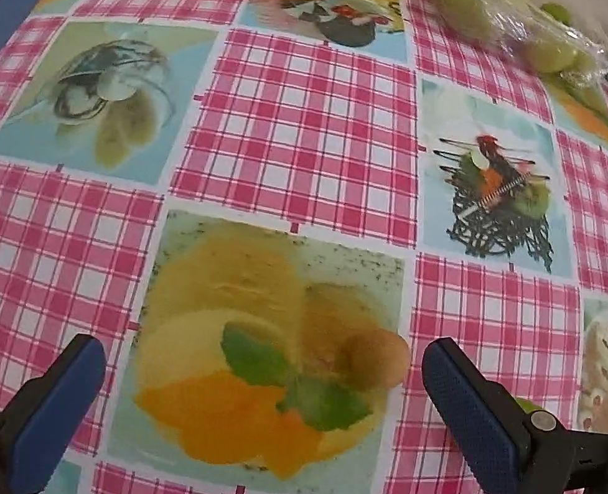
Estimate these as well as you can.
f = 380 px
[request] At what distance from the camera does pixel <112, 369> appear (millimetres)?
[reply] 140 mm, roughly.
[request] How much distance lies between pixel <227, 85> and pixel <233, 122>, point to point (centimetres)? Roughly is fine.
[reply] About 3 cm, straight-line.
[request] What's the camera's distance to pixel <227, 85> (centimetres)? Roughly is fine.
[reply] About 20 cm.
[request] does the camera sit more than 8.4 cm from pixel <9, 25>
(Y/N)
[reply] Y
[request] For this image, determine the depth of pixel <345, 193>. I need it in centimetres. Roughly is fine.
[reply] The camera is 19 cm from pixel <345, 193>.
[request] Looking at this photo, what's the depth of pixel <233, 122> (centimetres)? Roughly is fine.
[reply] Somewhere near 19 cm.
